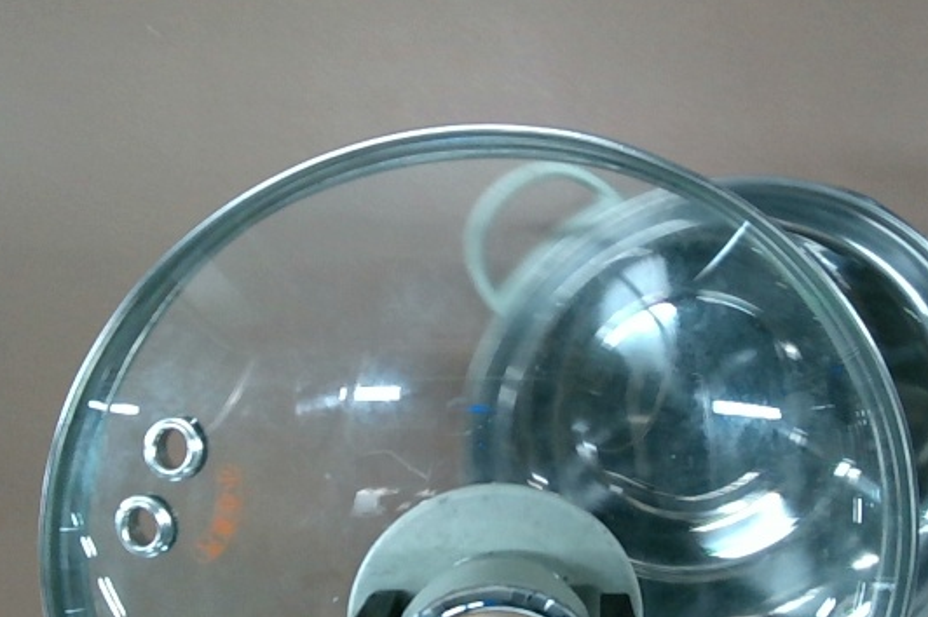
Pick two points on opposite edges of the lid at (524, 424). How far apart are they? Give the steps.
True span ≈ 23.1 cm
Endpoints: (58, 428), (901, 421)
Apparent span = √((901 - 58)² + (428 - 421)²) = 843 px
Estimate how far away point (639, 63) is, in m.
0.388
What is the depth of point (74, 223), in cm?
39.9
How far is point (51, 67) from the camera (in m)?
0.383
